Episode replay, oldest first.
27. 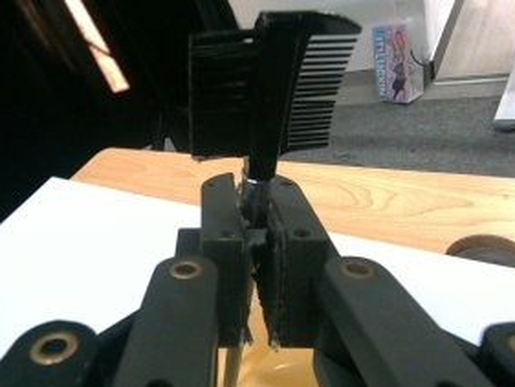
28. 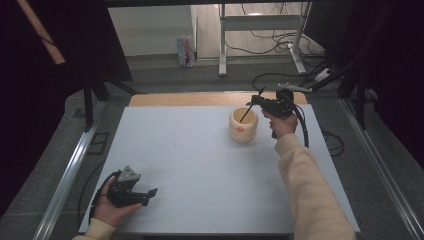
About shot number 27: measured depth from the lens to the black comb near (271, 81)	7.7 centimeters.
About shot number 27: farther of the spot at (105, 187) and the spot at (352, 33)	The spot at (105, 187).
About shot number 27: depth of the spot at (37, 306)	36.4 centimeters.
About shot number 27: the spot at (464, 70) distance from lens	151.4 centimeters.
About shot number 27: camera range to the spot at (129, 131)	153.1 centimeters.
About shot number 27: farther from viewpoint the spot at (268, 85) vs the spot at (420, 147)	The spot at (420, 147).
